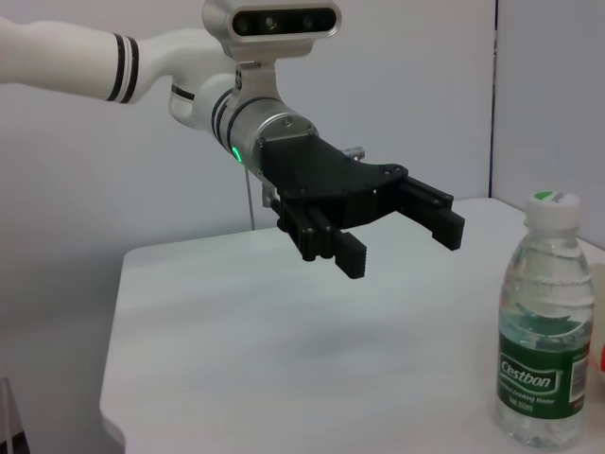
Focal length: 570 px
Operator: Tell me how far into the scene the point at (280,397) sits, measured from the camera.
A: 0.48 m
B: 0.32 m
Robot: A
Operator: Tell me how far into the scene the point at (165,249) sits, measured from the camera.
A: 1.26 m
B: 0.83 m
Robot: B
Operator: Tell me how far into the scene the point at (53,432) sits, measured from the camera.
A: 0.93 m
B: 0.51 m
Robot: A
